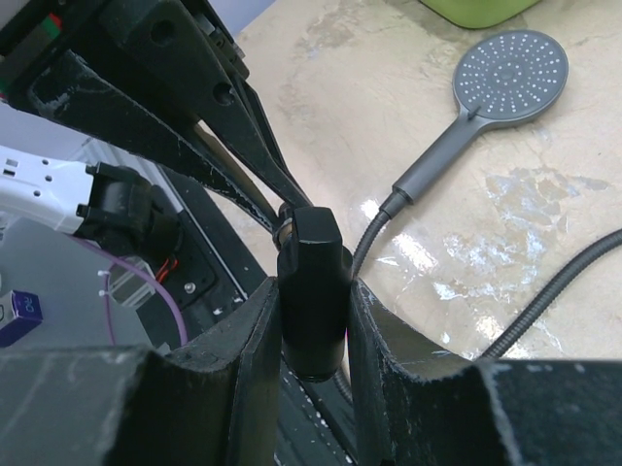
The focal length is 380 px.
[request] I'd like to know which is nearer the camera: pixel [295, 74] or pixel [466, 49].
[reply] pixel [466, 49]
[request] Please tell me the depth of pixel [273, 34] as seen from the camera. In cm, please. Number only.
[reply] 61.9
[request] which one closer to camera, pixel [308, 214] or pixel [225, 48]?
[reply] pixel [308, 214]
[request] What's the depth of pixel [225, 334] in this frame (cm)? Number only.
[reply] 8.8
